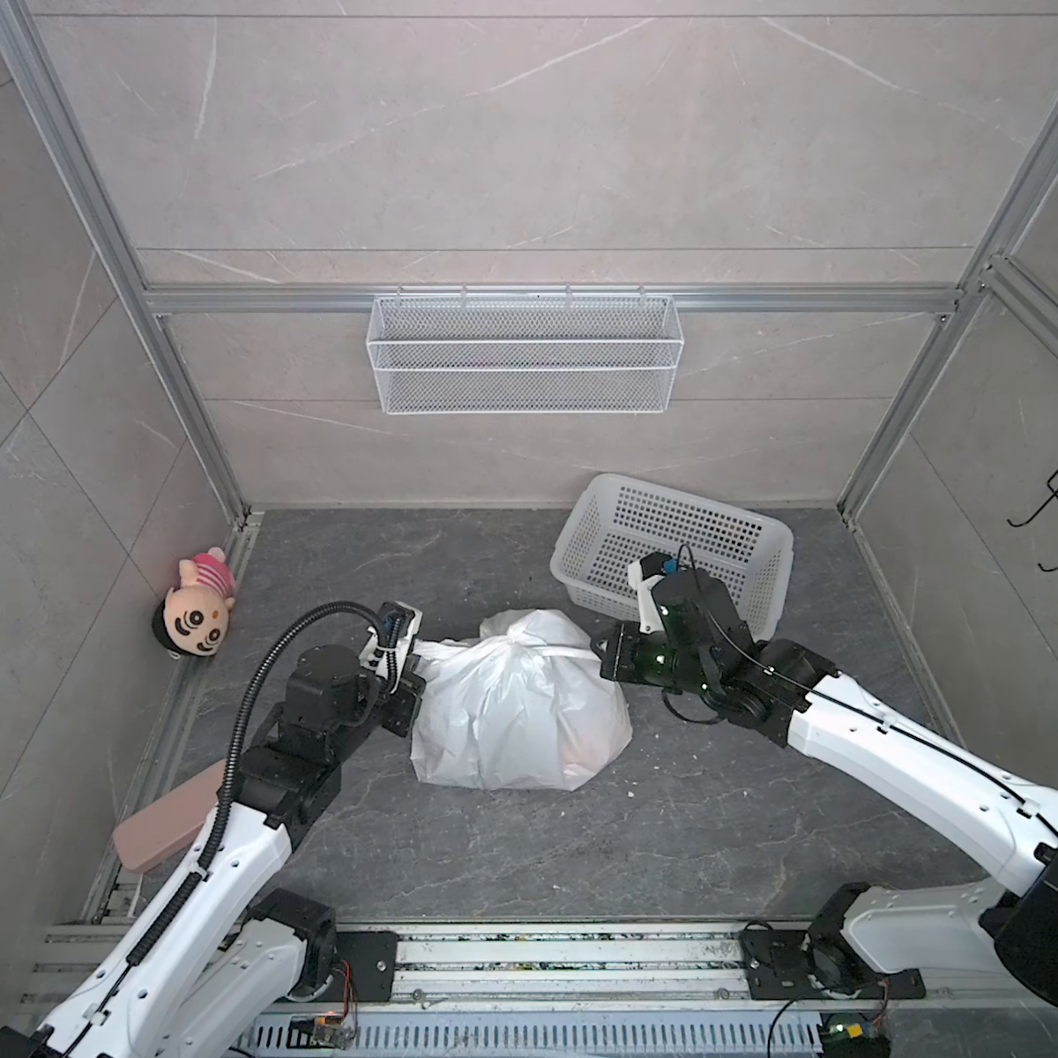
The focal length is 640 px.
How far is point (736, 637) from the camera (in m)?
0.60
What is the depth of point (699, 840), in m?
0.85
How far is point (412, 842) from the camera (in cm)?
84.7
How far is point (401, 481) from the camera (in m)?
1.24
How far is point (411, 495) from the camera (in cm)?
125.0
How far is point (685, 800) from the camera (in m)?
0.88
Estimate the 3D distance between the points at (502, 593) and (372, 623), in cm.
51.2
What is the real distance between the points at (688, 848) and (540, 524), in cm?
60.8
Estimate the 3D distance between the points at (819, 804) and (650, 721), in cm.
24.8
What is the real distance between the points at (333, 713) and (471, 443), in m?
0.69
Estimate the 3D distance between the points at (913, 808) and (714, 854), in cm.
40.6
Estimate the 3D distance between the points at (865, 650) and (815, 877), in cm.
38.8
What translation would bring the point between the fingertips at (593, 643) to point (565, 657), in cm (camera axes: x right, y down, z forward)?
-3.4, 1.9, 0.8
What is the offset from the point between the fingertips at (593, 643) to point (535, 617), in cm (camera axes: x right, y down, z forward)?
-7.2, -3.1, 1.3
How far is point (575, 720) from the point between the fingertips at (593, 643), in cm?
10.6
